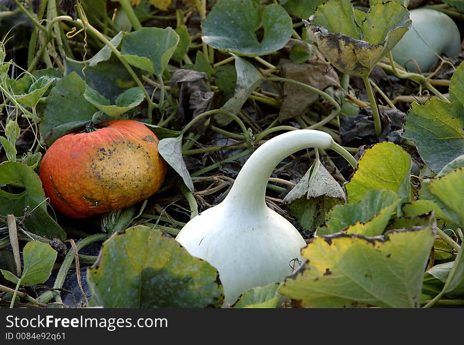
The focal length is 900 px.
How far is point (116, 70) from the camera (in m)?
2.057
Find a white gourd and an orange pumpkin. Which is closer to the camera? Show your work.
White gourd: pixel (252, 221), depth ≈ 152.0 cm
Orange pumpkin: pixel (102, 169), depth ≈ 179.0 cm
Comparison: 152.0 < 179.0
Closer to the camera: white gourd
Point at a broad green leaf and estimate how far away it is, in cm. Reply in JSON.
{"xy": [363, 269], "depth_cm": 125.8}
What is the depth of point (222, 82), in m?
2.147
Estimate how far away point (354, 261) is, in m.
1.249
